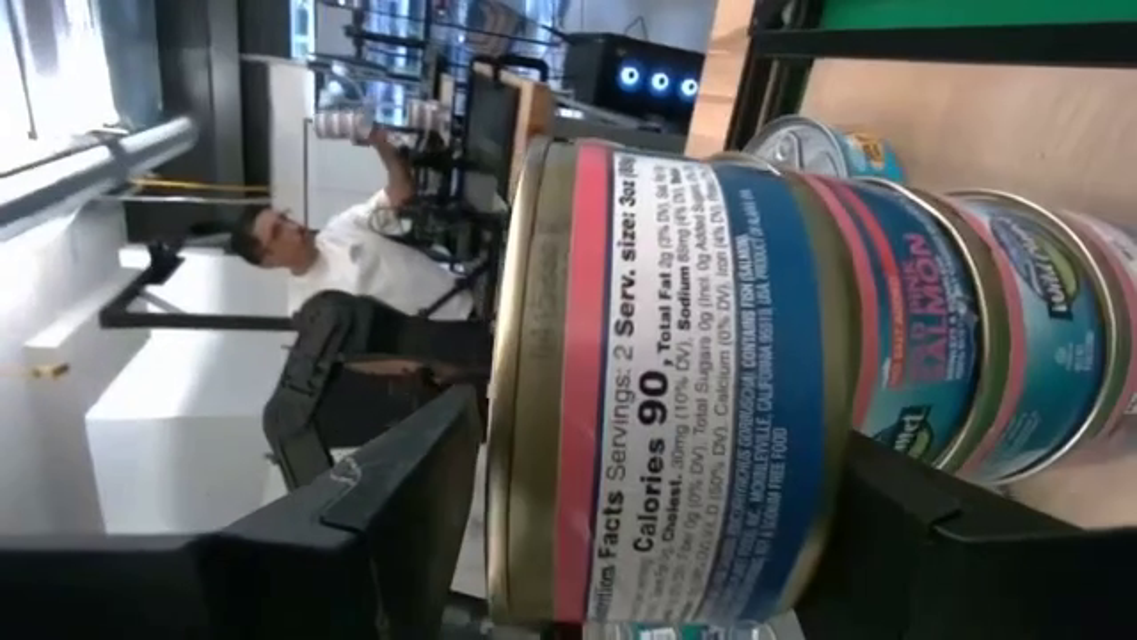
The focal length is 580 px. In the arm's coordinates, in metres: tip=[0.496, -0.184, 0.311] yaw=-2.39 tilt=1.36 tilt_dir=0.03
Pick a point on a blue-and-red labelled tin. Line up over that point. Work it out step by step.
Blue-and-red labelled tin: pixel (658, 372)
Going straight down, the gripper lands at: (1017, 433)
Gap right in the image ≈ 0.035 m, after correcting for the viewing angle (in raw pixels, the point is left of the landing spot)
Gap up in the image ≈ -0.001 m
Image right, in the arm's axes = (cos(yaw), sin(yaw)) = (cos(-2.39), sin(-2.39)) = (-0.731, -0.683)
Image up, in the arm's axes = (-sin(yaw), cos(yaw)) = (0.683, -0.731)
Move = gap right × image right + gap up × image up = 0.035 × (-0.731, -0.683) + (-0.001) × (0.683, -0.731) = (-0.026, -0.023) m
New position = tip + move = (0.496, -0.184) + (-0.026, -0.023) = (0.470, -0.207) m
Distance to move = √((-0.026)² + (-0.023)²) = 0.035 m
Already lined up (within 0.02 m)? 0.035 ≥ 0.02, so no
